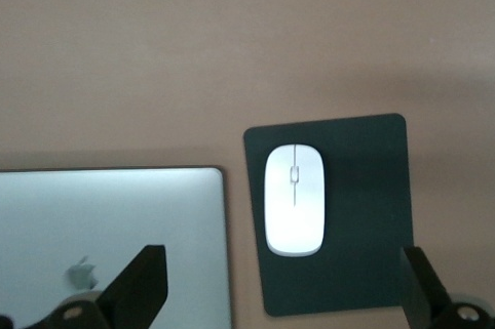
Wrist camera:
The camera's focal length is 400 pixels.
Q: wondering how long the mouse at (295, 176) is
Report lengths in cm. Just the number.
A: 11.6
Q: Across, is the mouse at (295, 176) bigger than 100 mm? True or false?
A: false
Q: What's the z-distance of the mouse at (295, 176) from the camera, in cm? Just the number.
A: 39.6
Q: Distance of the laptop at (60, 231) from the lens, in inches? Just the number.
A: 15.8
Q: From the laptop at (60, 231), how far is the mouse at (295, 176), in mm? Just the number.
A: 247
